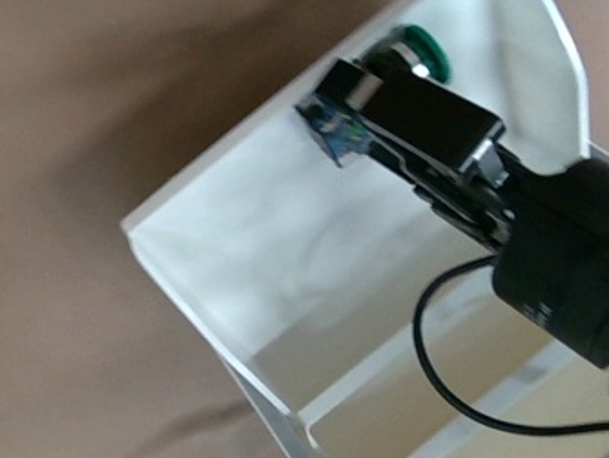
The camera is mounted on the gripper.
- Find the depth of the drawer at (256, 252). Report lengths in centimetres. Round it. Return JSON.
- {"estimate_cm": 46}
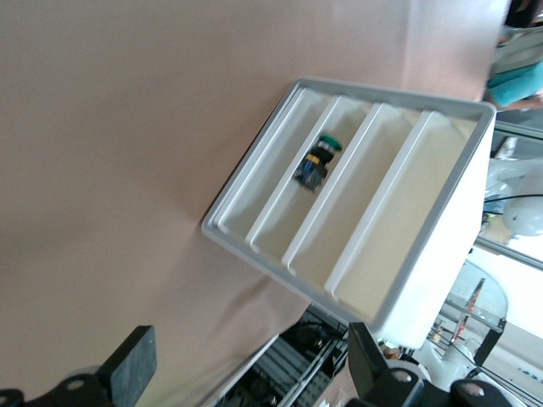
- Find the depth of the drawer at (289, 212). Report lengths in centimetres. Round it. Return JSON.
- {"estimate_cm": 45}
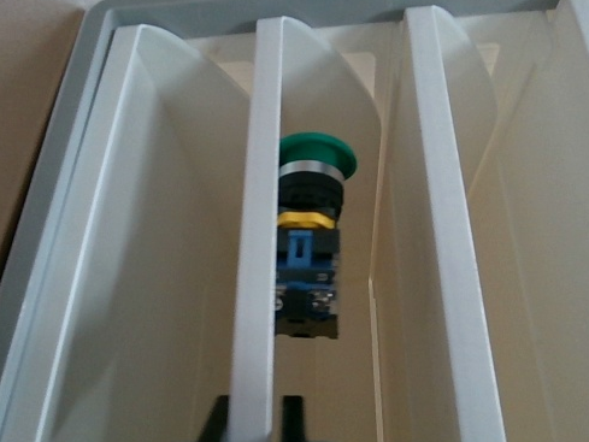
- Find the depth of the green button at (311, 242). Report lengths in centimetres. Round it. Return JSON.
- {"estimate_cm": 17}
